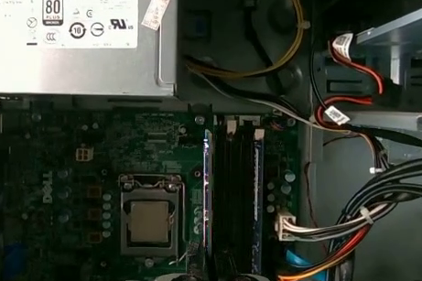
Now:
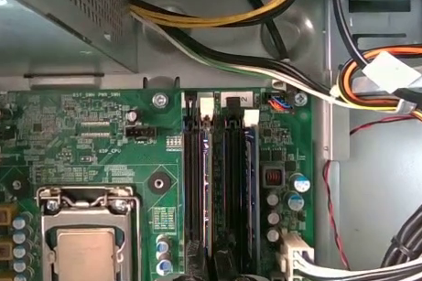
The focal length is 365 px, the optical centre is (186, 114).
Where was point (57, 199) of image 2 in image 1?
[131, 182]
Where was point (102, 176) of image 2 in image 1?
[160, 167]
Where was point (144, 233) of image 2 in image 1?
[187, 206]
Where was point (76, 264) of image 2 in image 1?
[142, 224]
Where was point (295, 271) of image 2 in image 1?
[283, 230]
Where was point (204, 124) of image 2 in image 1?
[229, 137]
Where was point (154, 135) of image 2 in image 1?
[196, 142]
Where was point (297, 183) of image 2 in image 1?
[286, 176]
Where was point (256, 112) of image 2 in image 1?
[263, 130]
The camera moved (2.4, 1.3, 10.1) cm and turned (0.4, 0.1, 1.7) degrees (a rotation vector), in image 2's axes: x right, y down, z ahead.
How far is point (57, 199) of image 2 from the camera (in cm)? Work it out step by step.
Same point in image 1: (131, 182)
Lens distortion: small
Corrected for the turn = (131, 182) rotated by (-0.4, -0.1, -1.7) degrees = (132, 186)
Parallax in x = 132 - 57 = 75 px
Pixels from centre = 132 - 186 = -54 px
Depth = (focal length * move right - pixels from centre * move ahead) / parallax = (365 * 2.4 - (-54) * 10.1) / 75 = (876 - (-545.4)) / 75 = 1421.4 / 75 = 19.0 cm
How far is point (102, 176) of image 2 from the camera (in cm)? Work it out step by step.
Same point in image 1: (160, 167)
Lens distortion: small
Corrected for the turn = (160, 167) rotated by (-0.4, -0.1, -1.7) degrees = (161, 170)
Parallax in x = 161 - 102 = 59 px
Pixels from centre = 161 - 186 = -25 px
Depth = (focal length * move right - pixels from centre * move ahead) / parallax = (365 * 2.4 - (-25) * 10.1) / 59 = (876 - (-252.5)) / 59 = 1128.5 / 59 = 19.1 cm
